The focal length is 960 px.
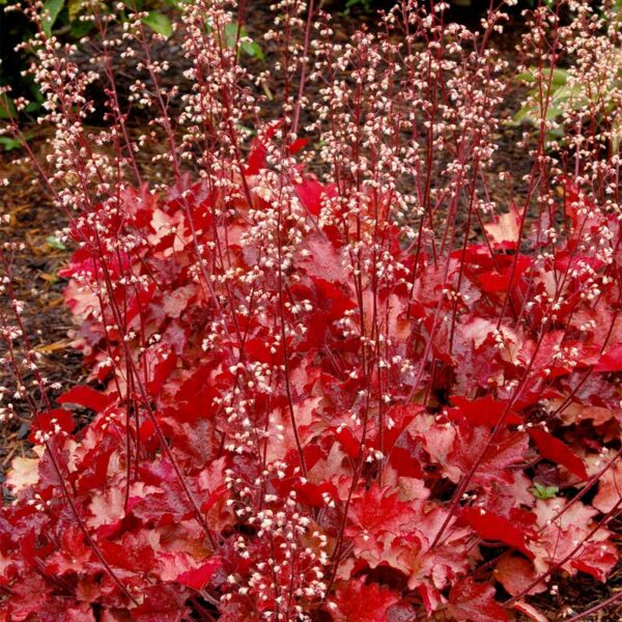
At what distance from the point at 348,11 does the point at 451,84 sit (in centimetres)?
365

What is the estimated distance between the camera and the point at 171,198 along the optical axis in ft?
11.6

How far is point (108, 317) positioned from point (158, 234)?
1.50 ft

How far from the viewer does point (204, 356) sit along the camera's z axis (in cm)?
321

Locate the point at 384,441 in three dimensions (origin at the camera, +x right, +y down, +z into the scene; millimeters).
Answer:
(188, 334, 2477)

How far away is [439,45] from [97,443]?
1396 millimetres

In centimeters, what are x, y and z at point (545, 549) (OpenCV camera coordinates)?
(62, 63, 256)

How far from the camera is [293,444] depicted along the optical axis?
248 centimetres

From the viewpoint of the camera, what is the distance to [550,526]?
2.63 metres

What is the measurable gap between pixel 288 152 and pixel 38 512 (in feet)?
3.69

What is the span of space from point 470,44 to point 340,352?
3784 mm

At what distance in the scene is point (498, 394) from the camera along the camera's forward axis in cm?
274

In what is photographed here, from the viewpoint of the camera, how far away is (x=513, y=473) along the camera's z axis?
2746 mm

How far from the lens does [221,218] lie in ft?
10.5

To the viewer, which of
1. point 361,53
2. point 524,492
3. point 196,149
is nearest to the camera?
point 361,53

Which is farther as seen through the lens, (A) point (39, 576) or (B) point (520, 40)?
(B) point (520, 40)

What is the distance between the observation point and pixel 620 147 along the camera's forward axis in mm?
4531

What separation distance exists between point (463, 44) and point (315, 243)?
3.88 m

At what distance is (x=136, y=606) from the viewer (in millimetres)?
2289

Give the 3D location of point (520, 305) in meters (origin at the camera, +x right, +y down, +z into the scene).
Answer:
(0.69, -0.02, 3.19)

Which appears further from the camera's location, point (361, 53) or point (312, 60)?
point (312, 60)

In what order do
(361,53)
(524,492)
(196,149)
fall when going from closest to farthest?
1. (361,53)
2. (524,492)
3. (196,149)

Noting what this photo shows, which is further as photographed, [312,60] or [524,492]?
[312,60]
